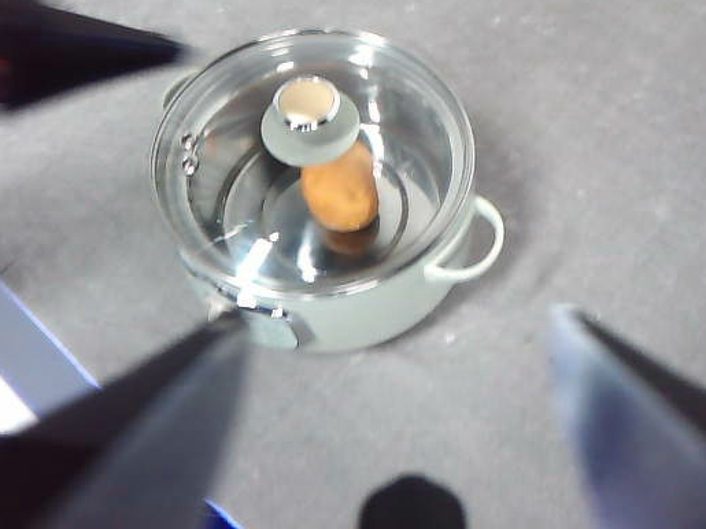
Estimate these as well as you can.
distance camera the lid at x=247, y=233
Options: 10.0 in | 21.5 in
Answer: 21.5 in
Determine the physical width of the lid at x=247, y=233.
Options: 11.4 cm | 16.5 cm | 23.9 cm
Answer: 23.9 cm
